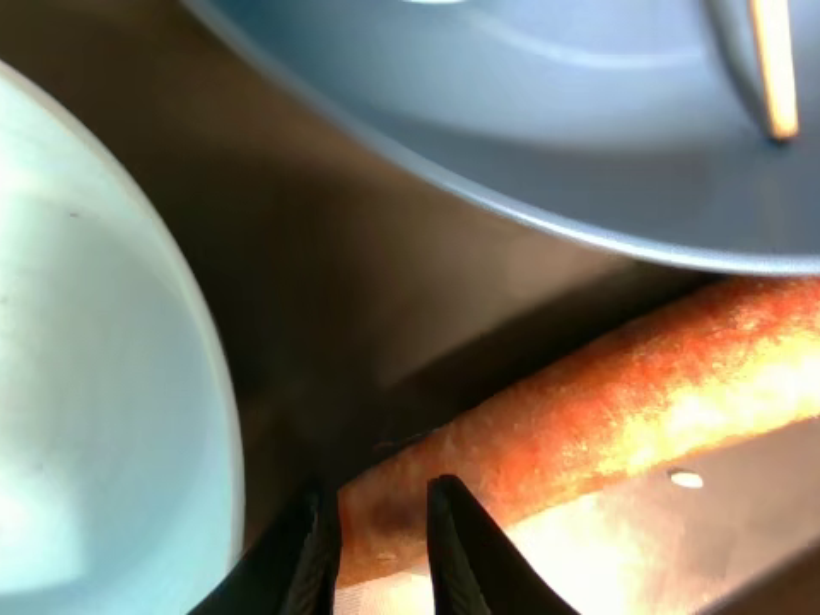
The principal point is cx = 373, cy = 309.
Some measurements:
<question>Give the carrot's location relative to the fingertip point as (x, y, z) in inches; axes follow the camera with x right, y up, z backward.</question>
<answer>(2.6, 1.0, 0.1)</answer>
